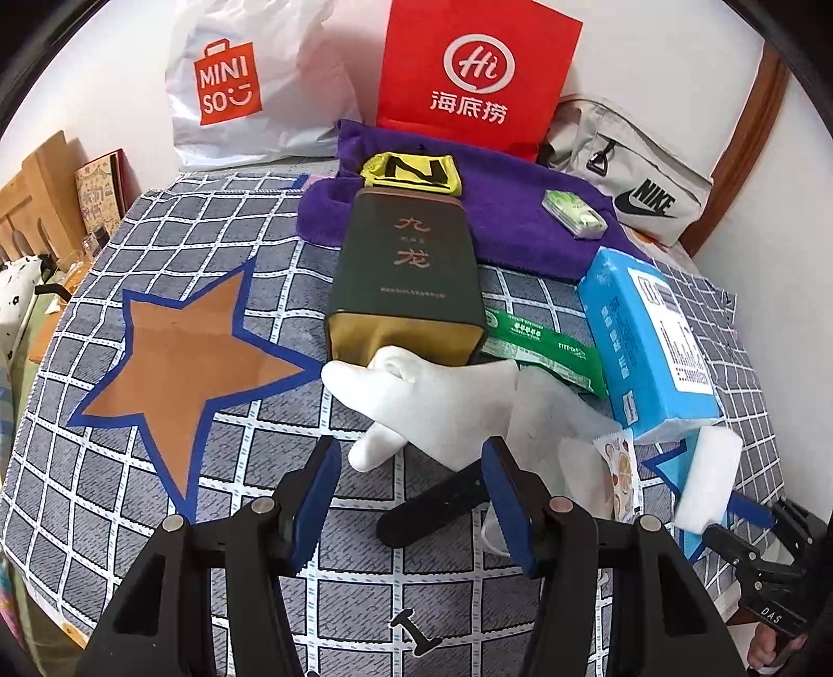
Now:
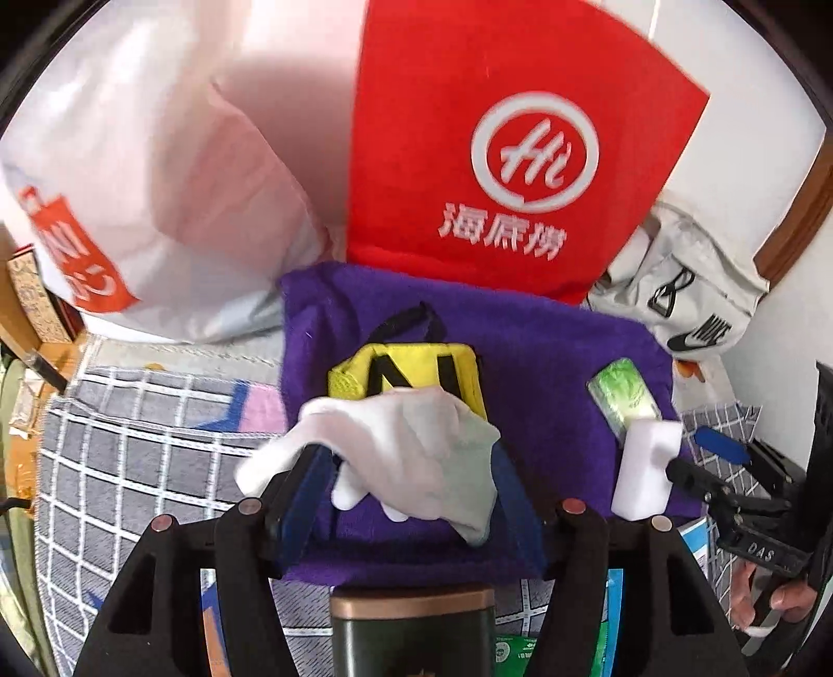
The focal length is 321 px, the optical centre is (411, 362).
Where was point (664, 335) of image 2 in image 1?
[608, 193]
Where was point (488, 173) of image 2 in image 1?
[453, 72]
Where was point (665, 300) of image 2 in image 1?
[600, 164]
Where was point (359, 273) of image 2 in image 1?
[383, 130]
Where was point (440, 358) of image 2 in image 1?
[431, 162]
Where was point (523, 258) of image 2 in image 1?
[482, 122]
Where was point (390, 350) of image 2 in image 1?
[401, 156]
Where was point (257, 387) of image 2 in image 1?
[315, 175]
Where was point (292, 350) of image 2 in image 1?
[343, 148]
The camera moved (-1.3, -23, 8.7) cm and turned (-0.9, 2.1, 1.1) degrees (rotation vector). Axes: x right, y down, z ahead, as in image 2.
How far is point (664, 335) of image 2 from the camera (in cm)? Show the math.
Match in image 1: (608, 193)
Lens distortion: too large to triangulate
Depth by eye ≈ 28.0 cm
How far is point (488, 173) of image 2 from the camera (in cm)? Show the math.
Match in image 1: (453, 72)
Lens distortion: too large to triangulate
Depth by eye ≈ 16.9 cm
